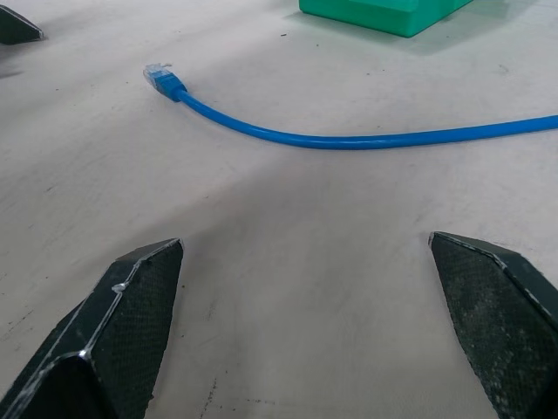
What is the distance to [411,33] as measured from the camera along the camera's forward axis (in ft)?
0.655

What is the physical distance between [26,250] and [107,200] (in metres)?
0.031

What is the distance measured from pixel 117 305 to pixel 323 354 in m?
0.052

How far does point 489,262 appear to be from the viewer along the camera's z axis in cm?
7.3

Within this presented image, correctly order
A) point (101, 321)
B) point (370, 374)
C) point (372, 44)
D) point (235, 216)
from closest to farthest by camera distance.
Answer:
point (101, 321) → point (370, 374) → point (235, 216) → point (372, 44)

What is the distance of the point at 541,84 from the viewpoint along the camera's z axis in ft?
0.510

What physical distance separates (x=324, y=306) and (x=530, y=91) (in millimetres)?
141

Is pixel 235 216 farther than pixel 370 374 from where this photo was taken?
Yes

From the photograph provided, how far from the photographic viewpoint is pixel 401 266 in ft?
0.334

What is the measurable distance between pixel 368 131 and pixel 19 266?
0.138 m

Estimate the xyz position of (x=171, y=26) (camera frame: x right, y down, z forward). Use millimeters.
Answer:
(-76, -136, 252)

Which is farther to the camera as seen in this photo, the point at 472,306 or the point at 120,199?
the point at 120,199

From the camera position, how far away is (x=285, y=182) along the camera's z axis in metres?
0.128

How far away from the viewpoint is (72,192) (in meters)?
0.136

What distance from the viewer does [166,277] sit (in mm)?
85

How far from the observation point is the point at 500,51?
0.181m

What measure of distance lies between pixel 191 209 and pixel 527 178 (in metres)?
0.119

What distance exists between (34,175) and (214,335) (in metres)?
0.113

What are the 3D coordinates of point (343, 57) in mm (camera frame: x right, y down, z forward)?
(40, -87, 193)

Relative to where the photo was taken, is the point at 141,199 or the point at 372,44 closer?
the point at 141,199

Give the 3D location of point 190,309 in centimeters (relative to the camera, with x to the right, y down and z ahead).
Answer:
(-2.4, 2.8, 9.9)

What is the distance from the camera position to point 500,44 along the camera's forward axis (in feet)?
0.615

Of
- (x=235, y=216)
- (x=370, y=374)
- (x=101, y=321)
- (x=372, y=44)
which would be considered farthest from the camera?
(x=372, y=44)
